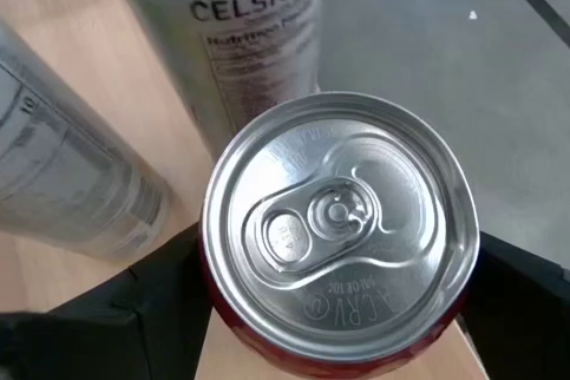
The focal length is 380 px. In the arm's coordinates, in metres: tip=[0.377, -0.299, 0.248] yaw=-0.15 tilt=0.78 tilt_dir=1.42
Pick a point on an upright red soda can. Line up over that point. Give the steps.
Upright red soda can: at (338, 235)
Going straight down, the gripper lands at: (340, 234)
Gap right in the picture ~ -0.004 m
Gap up in the picture ~ -0.007 m
Picture right, in the arm's axes = (cos(yaw), sin(yaw)) = (cos(-0.15), sin(-0.15)) = (0.989, -0.149)
Picture up, in the arm's axes = (-sin(yaw), cos(yaw)) = (0.149, 0.989)
Move = gap right * picture right + gap up * picture up = -0.004 * (0.989, -0.149) + (-0.007) * (0.149, 0.989) = (-0.005, -0.006) m
Target = tip + move = (0.377, -0.299) + (-0.005, -0.006) = (0.372, -0.305) m
Length of the move = sqrt((-0.005)**2 + (-0.006)**2) = 0.008 m
Lined up before the move (within 0.02 m)? 0.008 < 0.02, so yes
